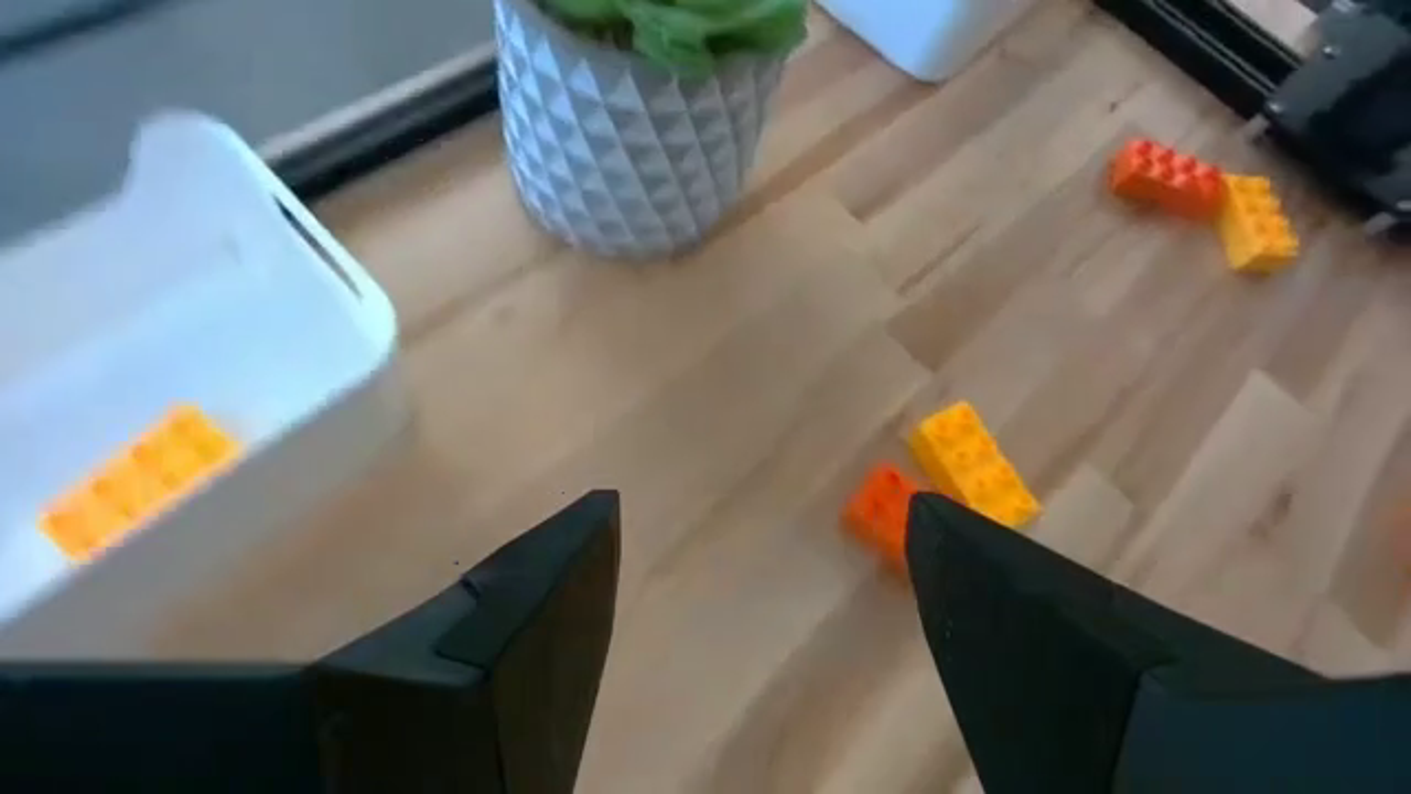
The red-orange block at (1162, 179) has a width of 3.7 cm.
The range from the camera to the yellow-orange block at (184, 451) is 27.5 cm.
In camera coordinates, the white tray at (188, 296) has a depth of 32.3 cm.
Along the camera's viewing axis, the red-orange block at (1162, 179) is 46.0 cm out.
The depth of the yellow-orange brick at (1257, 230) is 45.4 cm.
